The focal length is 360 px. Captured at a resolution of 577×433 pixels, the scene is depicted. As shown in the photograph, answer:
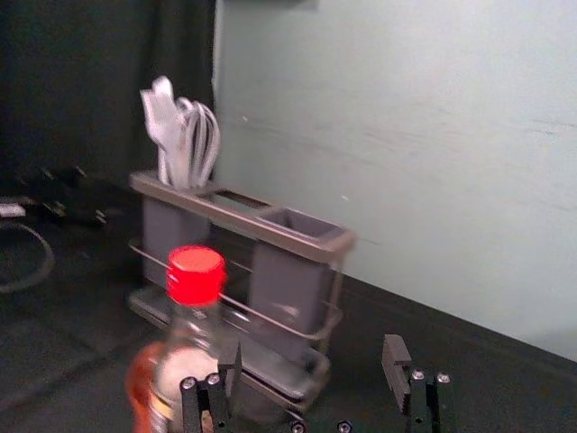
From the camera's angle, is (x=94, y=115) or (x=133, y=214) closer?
(x=133, y=214)

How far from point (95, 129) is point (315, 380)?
0.789 metres

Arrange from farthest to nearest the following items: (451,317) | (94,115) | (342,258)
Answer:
(94,115), (451,317), (342,258)

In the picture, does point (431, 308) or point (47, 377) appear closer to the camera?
point (47, 377)

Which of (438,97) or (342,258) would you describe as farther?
(438,97)

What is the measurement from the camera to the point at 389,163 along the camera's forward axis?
0.798 metres

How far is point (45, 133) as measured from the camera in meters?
0.774

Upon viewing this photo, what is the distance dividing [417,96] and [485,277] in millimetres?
409

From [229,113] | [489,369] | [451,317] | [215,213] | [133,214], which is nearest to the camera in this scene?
[215,213]

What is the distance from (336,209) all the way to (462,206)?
285mm

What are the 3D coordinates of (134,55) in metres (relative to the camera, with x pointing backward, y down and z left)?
(-0.833, -0.383, 0.362)

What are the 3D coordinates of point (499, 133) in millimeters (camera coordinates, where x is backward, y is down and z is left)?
(-680, -163, -408)

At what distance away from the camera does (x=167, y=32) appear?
0.857m

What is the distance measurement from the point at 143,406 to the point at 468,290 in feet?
2.351

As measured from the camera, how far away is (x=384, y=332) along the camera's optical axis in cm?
44.7

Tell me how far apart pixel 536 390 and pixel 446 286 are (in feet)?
1.383

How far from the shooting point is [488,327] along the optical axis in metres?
0.776

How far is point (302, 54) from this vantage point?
0.835m

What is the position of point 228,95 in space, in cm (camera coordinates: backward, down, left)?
(-96.8, -33.4, 16.2)

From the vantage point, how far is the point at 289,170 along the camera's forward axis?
3.040 feet

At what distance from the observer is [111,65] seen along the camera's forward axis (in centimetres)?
80.9

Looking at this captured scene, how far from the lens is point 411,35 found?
713 millimetres

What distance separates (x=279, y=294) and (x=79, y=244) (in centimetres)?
39.1
